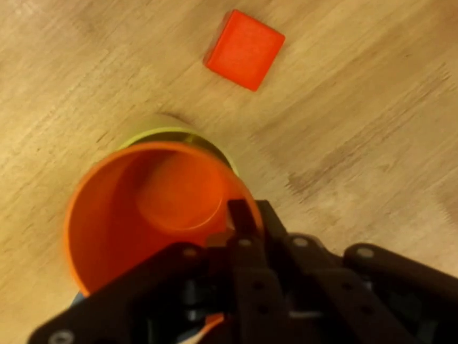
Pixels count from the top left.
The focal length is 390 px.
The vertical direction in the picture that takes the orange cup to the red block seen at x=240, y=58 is up.
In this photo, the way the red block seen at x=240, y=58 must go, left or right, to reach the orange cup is left.
